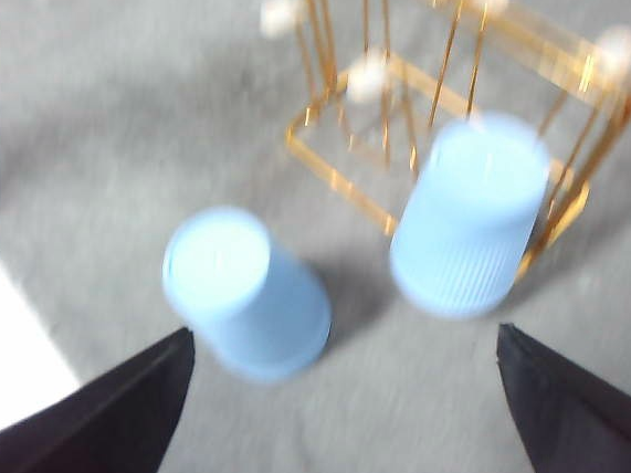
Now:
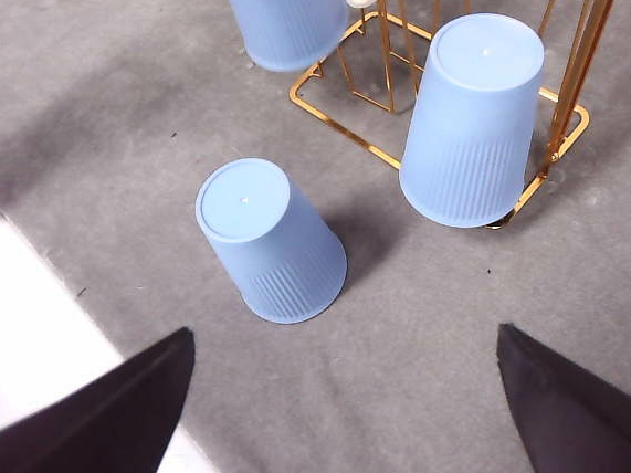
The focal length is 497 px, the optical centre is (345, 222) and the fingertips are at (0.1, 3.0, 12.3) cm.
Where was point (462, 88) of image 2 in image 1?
[460, 203]
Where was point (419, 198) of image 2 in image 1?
[410, 275]
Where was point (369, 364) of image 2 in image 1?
[345, 435]
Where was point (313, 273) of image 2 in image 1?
[292, 333]
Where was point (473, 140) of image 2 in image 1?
[469, 244]
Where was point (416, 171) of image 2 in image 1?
[408, 253]
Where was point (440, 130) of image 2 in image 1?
[435, 231]
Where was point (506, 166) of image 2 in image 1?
[501, 267]
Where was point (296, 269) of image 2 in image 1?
[274, 330]
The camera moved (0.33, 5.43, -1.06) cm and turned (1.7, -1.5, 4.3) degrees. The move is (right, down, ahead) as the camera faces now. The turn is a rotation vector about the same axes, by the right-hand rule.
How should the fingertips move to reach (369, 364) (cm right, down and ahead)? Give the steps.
Match in image 1: (345, 435)
Lens distortion: small
Without the rotation = (345, 435) rotated by (-1.7, 1.5, -4.3) degrees = (375, 452)
Parallax in y = 452 - 364 = 88 px
Pixels from centre = 452 - 222 = 230 px
Depth = (focal length * move down - pixels from centre * move ahead) / parallax = (497 * 5.43 - 230 * (-1.06)) / 88 = (2698.71 - (-243.8)) / 88 = 2942.51 / 88 = 33.4 cm
Right of the camera = (x - centre x) * depth / focal length = (369 - 345) * 33.4 / 497 = 1.6 cm
Down from the camera = (y - centre y) * depth / focal length = (364 - 222) * 33.4 / 497 = 9.5 cm
Offset = (right, down, depth) - fingertips = (1.6, 9.5, 33.4) - (0.1, 3.0, 12.3) = (1.5, 6.5, 21.1) cm
Would closing now pinch that exact spot? no
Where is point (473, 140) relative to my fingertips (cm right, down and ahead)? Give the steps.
Match in image 1: (469, 244)
Lens distortion: small
Without the rotation = (469, 244) rotated by (-1.7, 1.5, -4.3) degrees = (485, 249)
Parallax in y = 249 - 140 = 109 px
Pixels from centre = 249 - 222 = 27 px
Depth = (focal length * move down - pixels from centre * move ahead) / parallax = (497 * 5.43 - 27 * (-1.06)) / 109 = (2698.71 - (-28.62)) / 109 = 2727.33 / 109 = 25.0 cm
Right of the camera = (x - centre x) * depth / focal length = (473 - 345) * 25.0 / 497 = 6.4 cm
Down from the camera = (y - centre y) * depth / focal length = (140 - 222) * 25.0 / 497 = -4.1 cm
Offset = (right, down, depth) - fingertips = (6.4, -4.1, 25.0) - (0.1, 3.0, 12.3) = (6.3, -7.1, 12.7) cm
Would closing now pinch that exact spot? no
